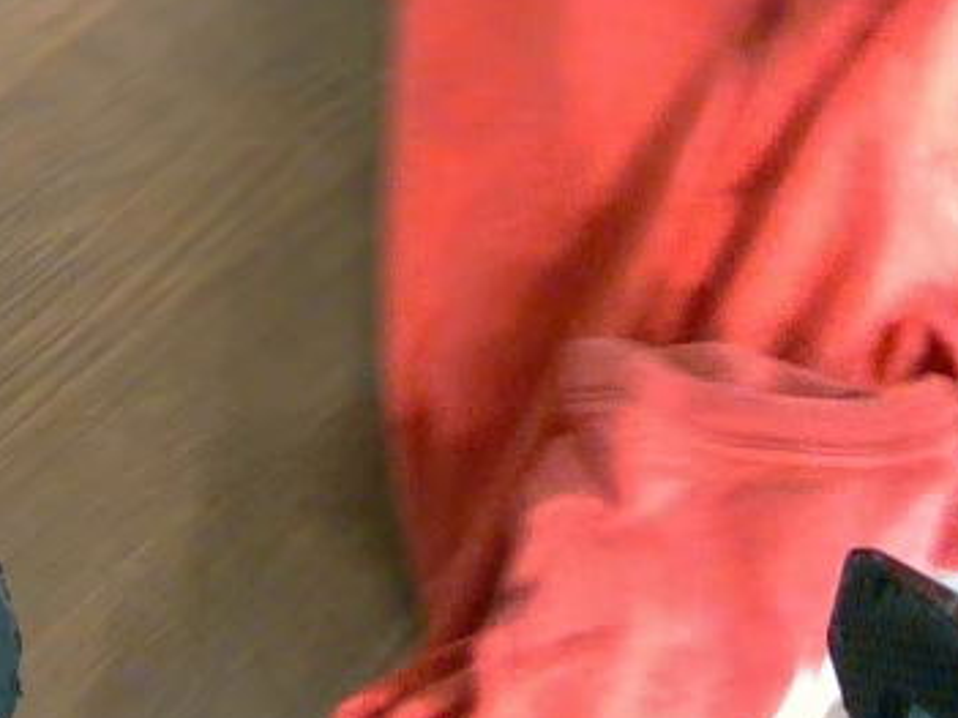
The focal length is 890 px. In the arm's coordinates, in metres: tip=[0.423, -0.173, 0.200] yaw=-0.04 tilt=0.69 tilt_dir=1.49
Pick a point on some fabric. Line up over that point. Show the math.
Fabric: at (741, 83)
Spot straight below the gripper: (404, 532)
Gap right in the picture: about 0.114 m
Gap up in the picture: about 0.154 m
Picture right, in the arm's axes = (cos(yaw), sin(yaw)) = (cos(-0.04), sin(-0.04)) = (0.999, -0.040)
Picture up, in the arm's axes = (-sin(yaw), cos(yaw)) = (0.040, 0.999)
Move = gap right * picture right + gap up * picture up = 0.114 * (0.999, -0.040) + 0.154 * (0.040, 0.999) = (0.120, 0.149) m
Goal = tip + move = (0.423, -0.173) + (0.120, 0.149) = (0.543, -0.024) m
Distance to move = sqrt(0.120^2 + 0.149^2) = 0.191 m
Lined up to begin with (within 0.02 m)? 0.191 >= 0.02, so no
